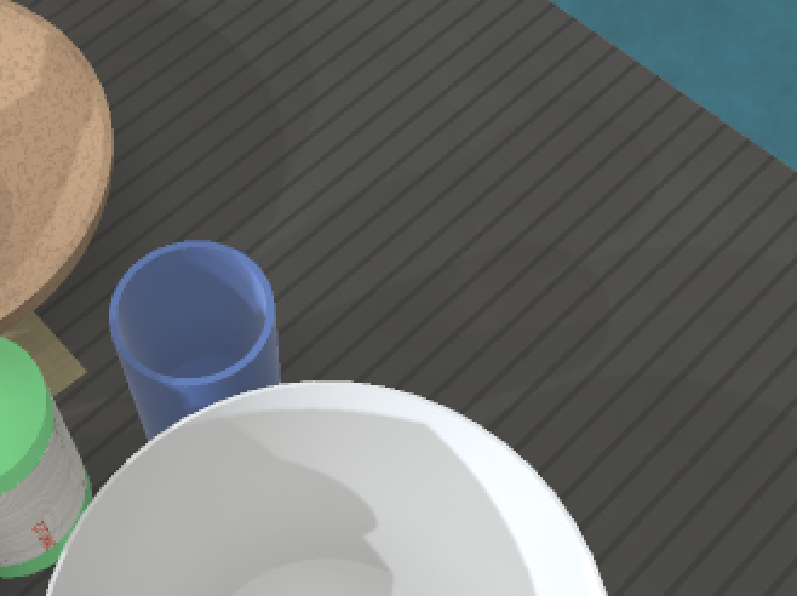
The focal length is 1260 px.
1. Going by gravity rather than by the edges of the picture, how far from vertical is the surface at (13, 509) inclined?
0°
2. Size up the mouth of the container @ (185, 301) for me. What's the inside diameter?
5.3 cm
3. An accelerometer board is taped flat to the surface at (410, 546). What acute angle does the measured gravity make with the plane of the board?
28°
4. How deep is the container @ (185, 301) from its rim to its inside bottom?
8.5 cm
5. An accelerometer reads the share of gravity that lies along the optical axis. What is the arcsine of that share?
60°
